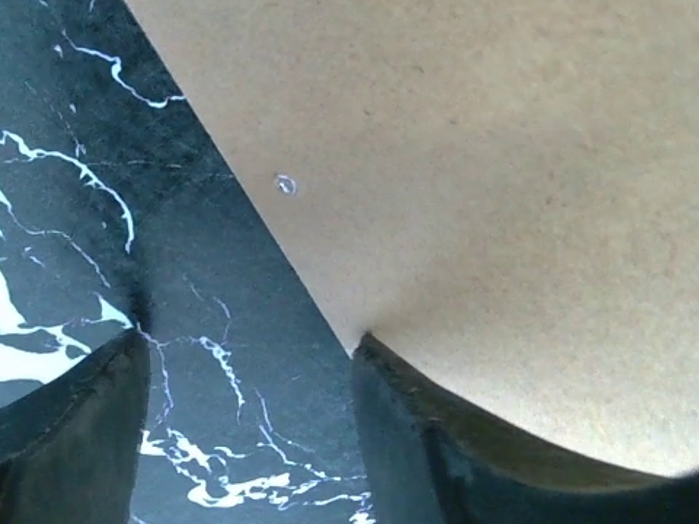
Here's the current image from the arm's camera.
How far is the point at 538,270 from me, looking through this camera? ~153mm
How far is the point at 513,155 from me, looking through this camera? ~132mm
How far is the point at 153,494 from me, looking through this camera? ~183mm
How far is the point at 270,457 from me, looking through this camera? ~183mm
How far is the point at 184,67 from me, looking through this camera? ~110mm
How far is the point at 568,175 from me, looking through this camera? ~137mm
